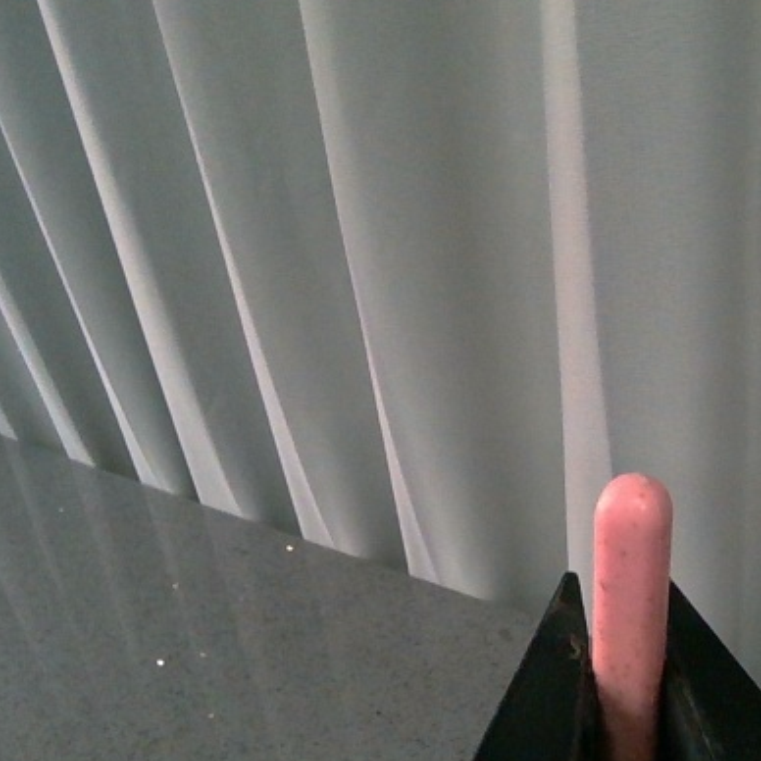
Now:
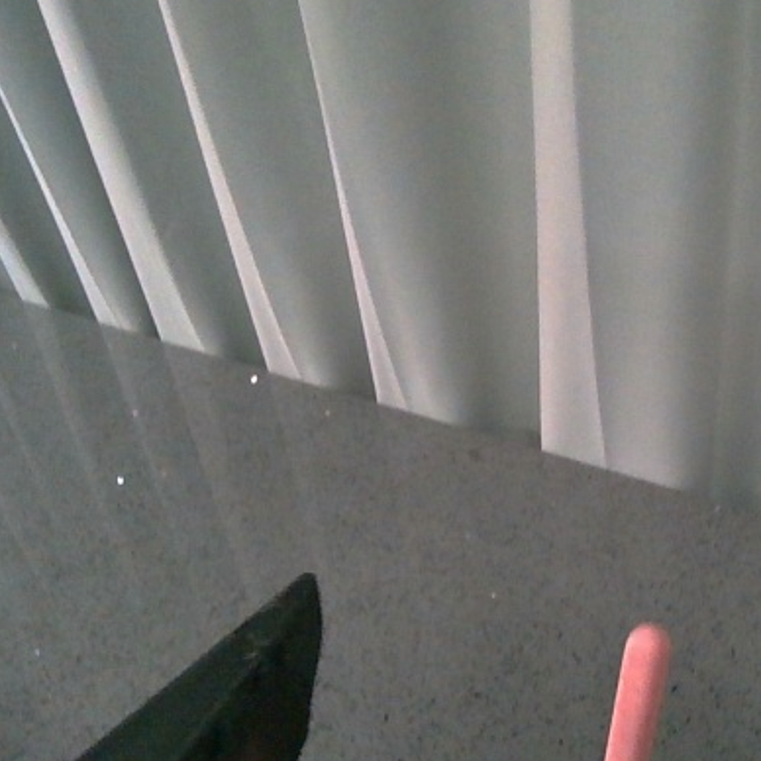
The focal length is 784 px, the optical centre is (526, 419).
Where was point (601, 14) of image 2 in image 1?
[614, 259]
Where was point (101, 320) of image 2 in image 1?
[143, 481]
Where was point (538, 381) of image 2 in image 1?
[565, 561]
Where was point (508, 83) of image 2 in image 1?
[531, 301]
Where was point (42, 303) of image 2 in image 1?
[88, 462]
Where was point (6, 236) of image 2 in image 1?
[60, 408]
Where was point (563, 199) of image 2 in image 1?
[585, 410]
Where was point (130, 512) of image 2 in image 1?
[169, 700]
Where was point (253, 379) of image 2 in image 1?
[289, 548]
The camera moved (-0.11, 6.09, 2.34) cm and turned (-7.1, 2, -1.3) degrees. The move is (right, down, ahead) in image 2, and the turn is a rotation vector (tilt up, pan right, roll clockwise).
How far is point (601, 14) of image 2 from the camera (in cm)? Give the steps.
In image 1: (614, 259)
Lens distortion: small
With the camera's turn undone = (614, 259) rotated by (7.1, -2, 1.3) degrees = (594, 157)
Parallax in y = 157 - 14 = 143 px
Pixels from centre = 157 - 419 = -262 px
Depth = (focal length * move down - pixels from centre * move ahead) / parallax = (784 * 6.09 - (-262) * 2.34) / 143 = (4774.56 - (-613.08)) / 143 = 5387.64 / 143 = 37.7 cm
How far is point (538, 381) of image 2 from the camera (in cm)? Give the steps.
In image 1: (565, 561)
Lens distortion: small
With the camera's turn undone = (565, 561) rotated by (7.1, -2, 1.3) degrees = (535, 463)
Parallax in y = 463 - 381 = 82 px
Pixels from centre = 463 - 419 = 44 px
Depth = (focal length * move down - pixels from centre * move ahead) / parallax = (784 * 6.09 - 44 * 2.34) / 82 = (4774.56 - 102.96) / 82 = 4671.6 / 82 = 57.0 cm
